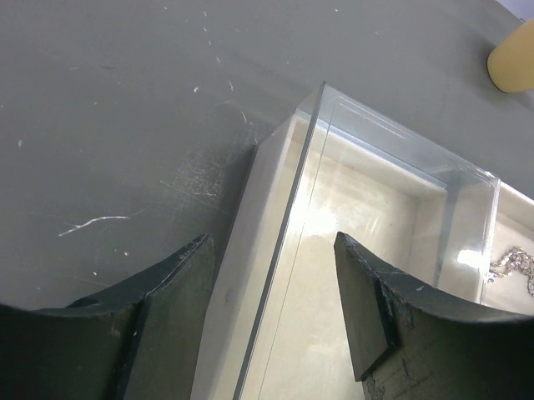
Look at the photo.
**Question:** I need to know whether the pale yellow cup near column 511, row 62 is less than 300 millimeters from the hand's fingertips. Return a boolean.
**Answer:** false

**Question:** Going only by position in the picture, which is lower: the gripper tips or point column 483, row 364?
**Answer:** point column 483, row 364

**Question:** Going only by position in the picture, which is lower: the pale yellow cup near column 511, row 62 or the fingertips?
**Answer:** the fingertips

